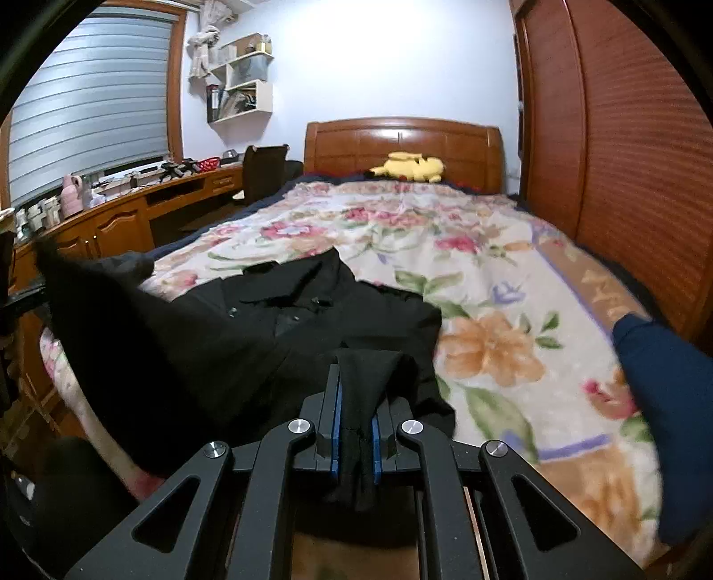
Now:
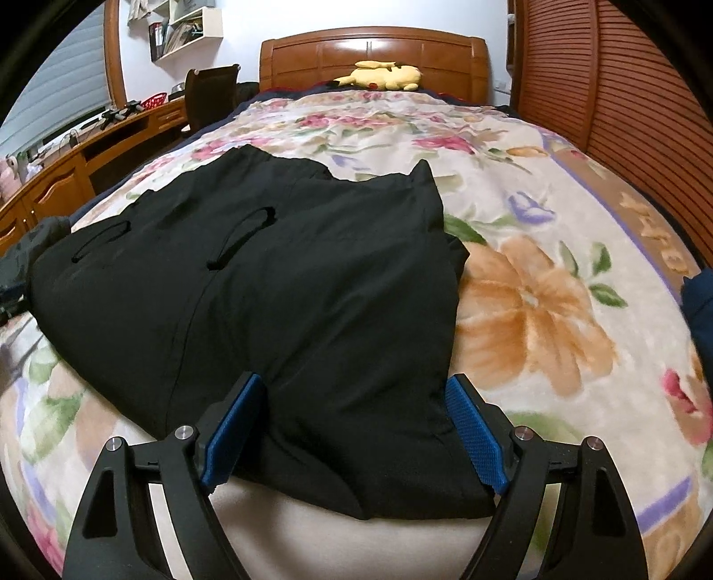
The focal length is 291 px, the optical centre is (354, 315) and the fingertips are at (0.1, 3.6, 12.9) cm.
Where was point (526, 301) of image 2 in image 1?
[487, 345]
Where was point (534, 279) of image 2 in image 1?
[497, 335]
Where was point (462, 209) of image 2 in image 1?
[459, 297]
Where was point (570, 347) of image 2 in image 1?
[511, 366]
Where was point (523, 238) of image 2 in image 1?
[495, 313]
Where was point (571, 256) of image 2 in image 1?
[527, 322]
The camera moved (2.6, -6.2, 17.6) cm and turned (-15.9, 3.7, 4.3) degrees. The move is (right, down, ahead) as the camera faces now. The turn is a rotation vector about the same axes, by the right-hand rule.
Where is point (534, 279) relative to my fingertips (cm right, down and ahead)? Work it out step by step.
In image 1: (497, 335)
Lens distortion: too large to triangulate
Depth ≈ 20.6 cm
Right of the camera ≈ 14.9 cm
Down from the camera ≈ -3.0 cm
Offset = (right, down, depth) - fingertips = (14.9, -3.0, 20.6) - (0.1, 3.6, 12.9) = (14.8, -6.6, 7.7) cm
Would the fingertips close on that exact spot? no
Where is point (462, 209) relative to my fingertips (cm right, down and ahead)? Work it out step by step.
In image 1: (459, 297)
Lens distortion: too large to triangulate
Depth ≈ 28.4 cm
Right of the camera ≈ 11.7 cm
Down from the camera ≈ -11.6 cm
Offset = (right, down, depth) - fingertips = (11.7, -11.6, 28.4) - (0.1, 3.6, 12.9) = (11.6, -15.2, 15.5) cm
Would the fingertips close on that exact spot? no
